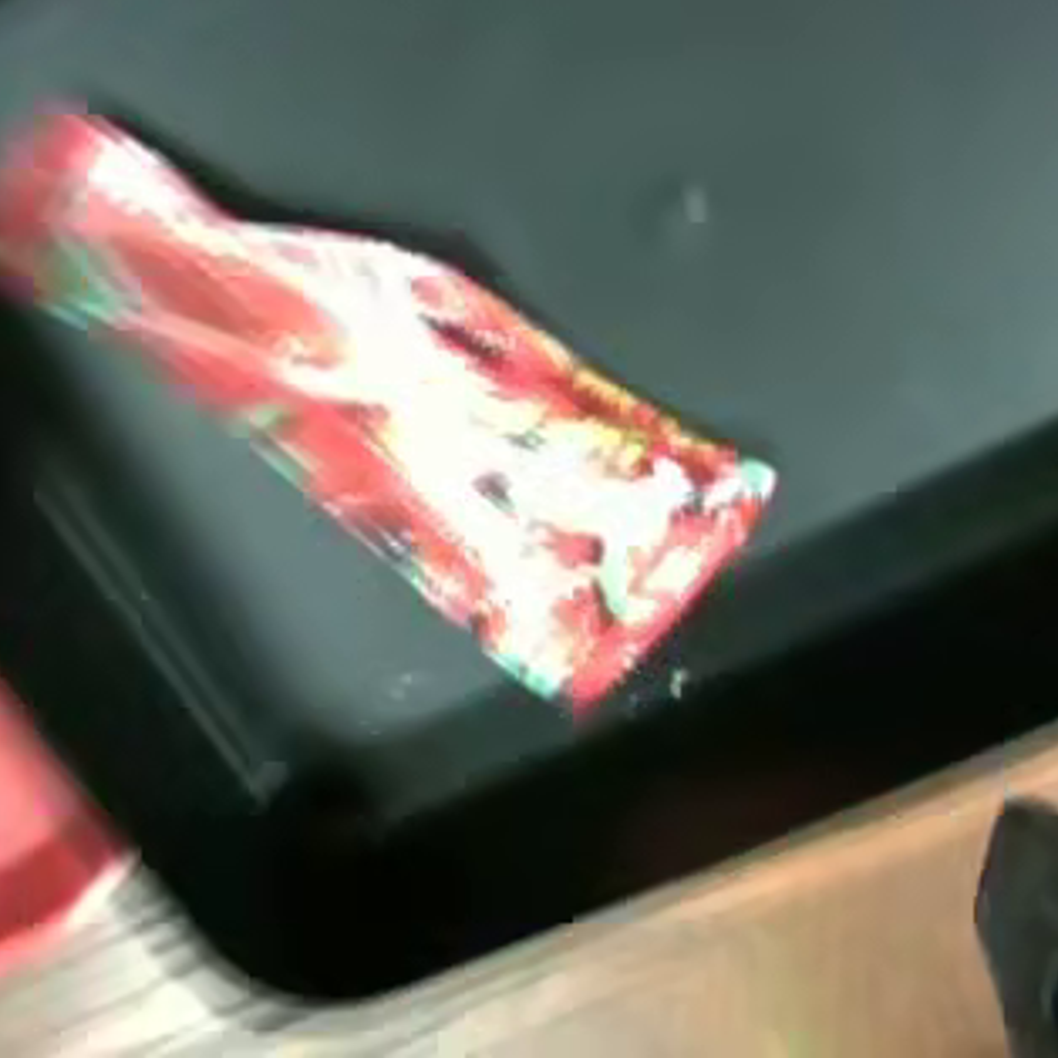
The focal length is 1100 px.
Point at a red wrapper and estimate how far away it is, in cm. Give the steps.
Location: (395, 422)
Endpoints: (292, 481), (430, 261)
Apparent size = √((430 − 292)² + (481 − 261)²) = 260 px
True size ≈ 4.6 cm
Distance from the camera = focal length × true size ÷ apparent size = 1100 × 4.6 ÷ 260 = 19.5 cm
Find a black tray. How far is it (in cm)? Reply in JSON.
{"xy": [972, 149], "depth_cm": 17.3}
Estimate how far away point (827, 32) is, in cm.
16.9
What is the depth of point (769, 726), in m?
0.194
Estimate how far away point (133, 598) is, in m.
0.206
